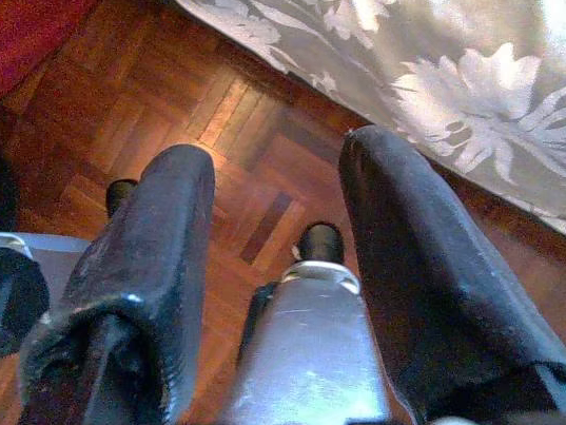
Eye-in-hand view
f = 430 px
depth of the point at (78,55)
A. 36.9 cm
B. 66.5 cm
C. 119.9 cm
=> B
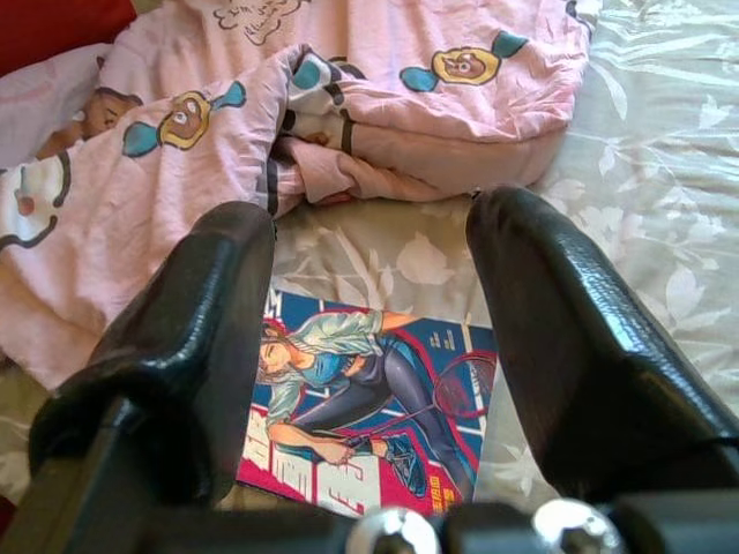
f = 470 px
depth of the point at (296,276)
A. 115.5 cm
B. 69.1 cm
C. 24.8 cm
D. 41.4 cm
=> D
